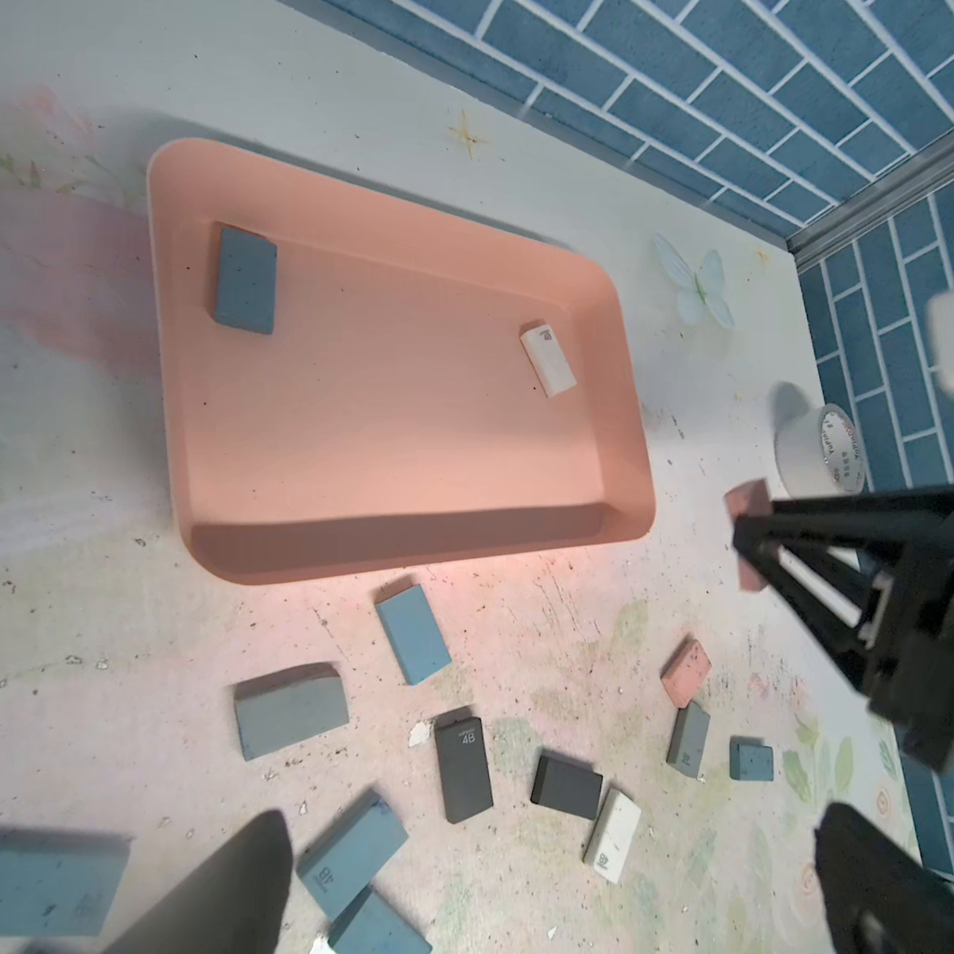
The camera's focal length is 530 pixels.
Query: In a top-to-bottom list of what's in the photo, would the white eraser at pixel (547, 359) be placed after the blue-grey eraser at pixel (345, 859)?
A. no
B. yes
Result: A. no
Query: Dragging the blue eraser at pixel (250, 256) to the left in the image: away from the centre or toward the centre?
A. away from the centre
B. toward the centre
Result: A. away from the centre
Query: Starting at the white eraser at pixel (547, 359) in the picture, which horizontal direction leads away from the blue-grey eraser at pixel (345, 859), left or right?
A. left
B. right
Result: B. right
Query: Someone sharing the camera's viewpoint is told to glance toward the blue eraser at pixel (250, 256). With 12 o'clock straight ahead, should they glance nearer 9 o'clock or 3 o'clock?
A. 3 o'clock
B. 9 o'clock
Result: B. 9 o'clock
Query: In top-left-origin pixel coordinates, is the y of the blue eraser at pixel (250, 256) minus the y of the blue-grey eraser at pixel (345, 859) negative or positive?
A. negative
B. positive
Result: A. negative
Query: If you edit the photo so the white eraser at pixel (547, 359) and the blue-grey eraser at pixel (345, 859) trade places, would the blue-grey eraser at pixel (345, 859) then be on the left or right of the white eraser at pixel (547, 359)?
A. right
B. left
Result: A. right
